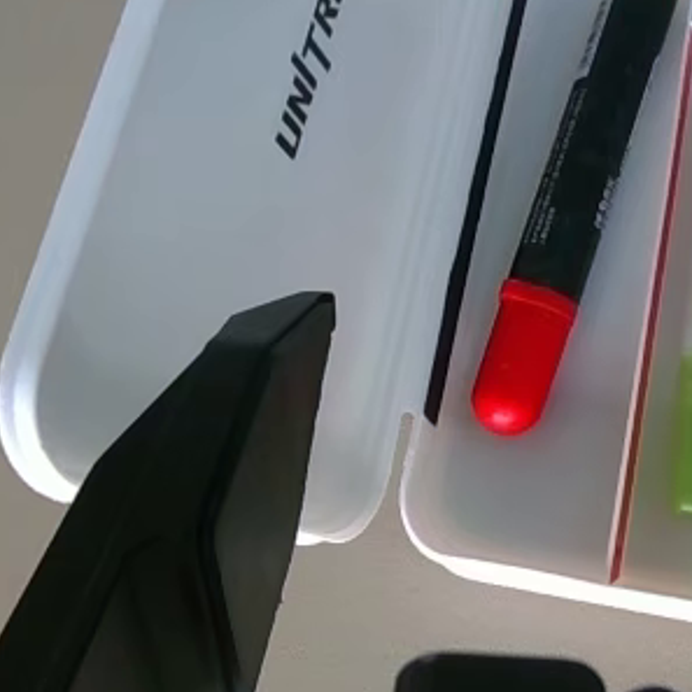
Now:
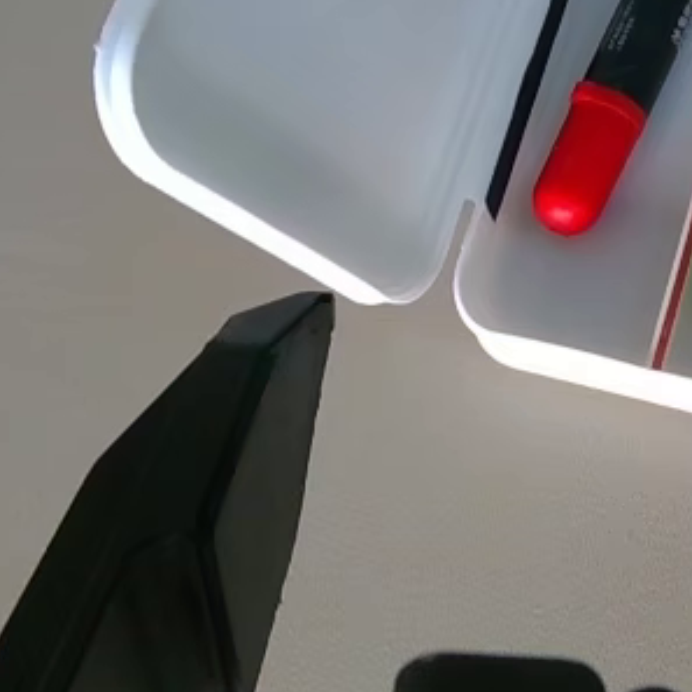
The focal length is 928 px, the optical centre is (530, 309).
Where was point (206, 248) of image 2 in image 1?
hidden
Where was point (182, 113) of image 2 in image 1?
[91, 416]
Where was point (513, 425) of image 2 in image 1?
[474, 644]
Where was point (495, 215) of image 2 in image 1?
[434, 425]
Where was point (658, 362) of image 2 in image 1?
[615, 574]
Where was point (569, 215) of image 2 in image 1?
[510, 418]
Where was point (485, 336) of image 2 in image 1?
[437, 557]
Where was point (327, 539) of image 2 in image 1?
out of view
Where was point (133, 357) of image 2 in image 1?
hidden
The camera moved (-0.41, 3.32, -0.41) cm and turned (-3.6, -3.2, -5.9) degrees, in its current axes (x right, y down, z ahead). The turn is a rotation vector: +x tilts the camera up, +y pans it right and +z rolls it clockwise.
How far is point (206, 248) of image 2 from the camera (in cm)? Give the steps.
In image 1: hidden, so can't triangulate
Estimated depth ≈ 25.2 cm
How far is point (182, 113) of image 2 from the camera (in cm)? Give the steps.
In image 1: (91, 416)
Lens distortion: small
With the camera's turn undone = (91, 416) rotated by (3.6, 3.2, 5.9) degrees = (149, 314)
Parallax in y = 314 − 113 = 201 px
Pixels from centre = 314 − 309 = 5 px
Depth = (focal length × move down − pixels from centre × move ahead) ÷ parallax = (928 × 3.32 − 5 × (-0.41)) ÷ 201 = (3080.96 − (-2.05)) ÷ 201 = 3083.01 ÷ 201 = 15.3 cm
